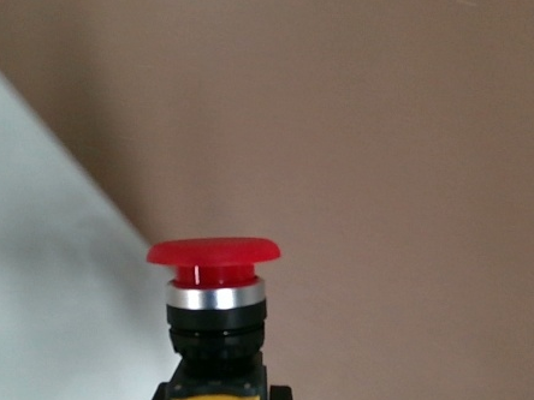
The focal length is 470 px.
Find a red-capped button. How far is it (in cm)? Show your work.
Location: (211, 263)
Endpoints: (150, 263), (257, 263)
Span in the image = 257 − 150 = 107 px
Actual span ≈ 3.1 cm
Distance from the camera = focal length × actual span ÷ span in the image = 470 × 3.1 ÷ 107 = 13.6 cm
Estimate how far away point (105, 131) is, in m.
0.393
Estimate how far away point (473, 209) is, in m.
0.439
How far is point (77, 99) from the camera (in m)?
0.390
